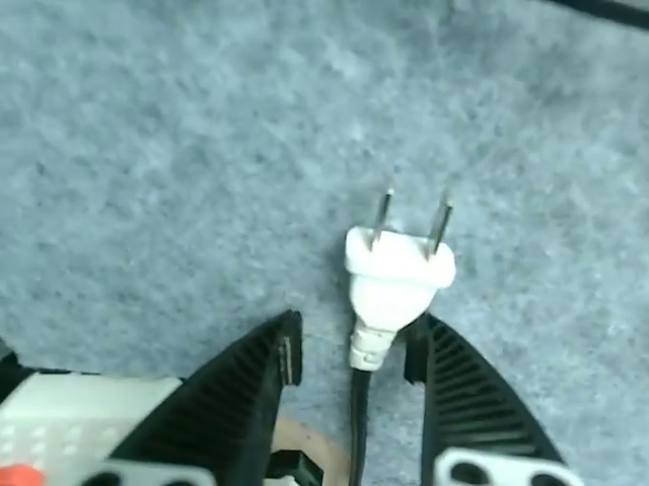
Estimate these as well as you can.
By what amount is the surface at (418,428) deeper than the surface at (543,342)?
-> 2.1 centimetres.
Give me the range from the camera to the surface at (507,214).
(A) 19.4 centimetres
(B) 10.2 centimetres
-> (B)
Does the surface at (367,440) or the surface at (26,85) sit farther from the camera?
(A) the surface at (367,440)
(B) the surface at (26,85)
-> (A)
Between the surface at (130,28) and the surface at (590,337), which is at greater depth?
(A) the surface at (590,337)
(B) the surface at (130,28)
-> (A)
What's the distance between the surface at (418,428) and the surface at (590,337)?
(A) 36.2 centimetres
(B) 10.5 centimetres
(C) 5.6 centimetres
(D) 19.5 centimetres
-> (C)
